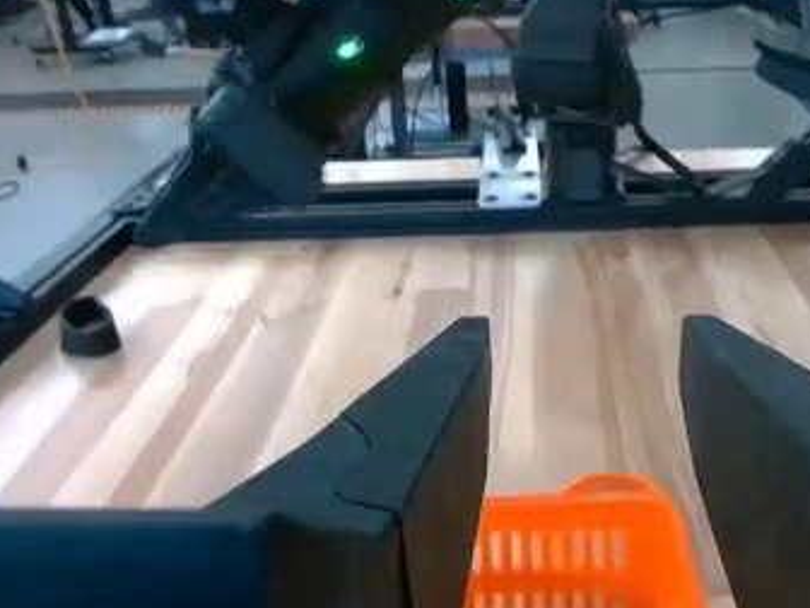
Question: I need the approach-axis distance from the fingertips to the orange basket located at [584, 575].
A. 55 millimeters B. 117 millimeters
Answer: B

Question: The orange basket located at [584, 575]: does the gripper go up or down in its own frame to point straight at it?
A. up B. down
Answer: B

